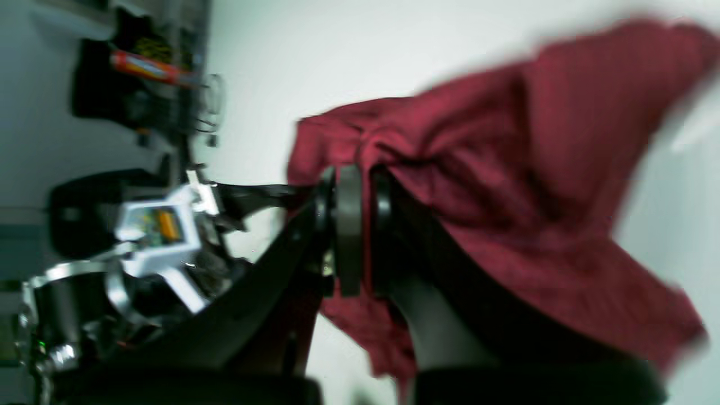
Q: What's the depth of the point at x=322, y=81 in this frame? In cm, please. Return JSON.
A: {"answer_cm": 31}
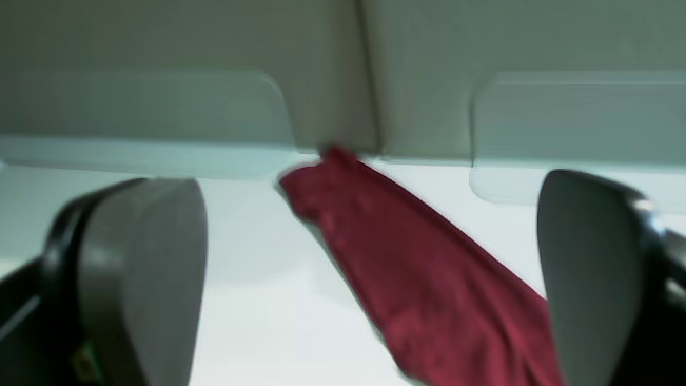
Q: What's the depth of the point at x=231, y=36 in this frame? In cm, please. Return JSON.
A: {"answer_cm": 64}
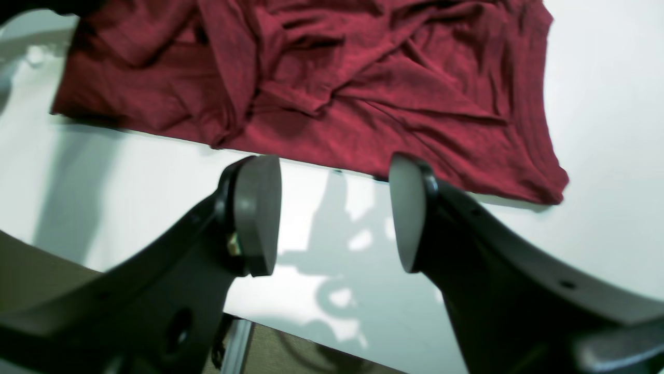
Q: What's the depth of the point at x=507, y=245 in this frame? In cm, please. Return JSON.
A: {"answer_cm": 6}
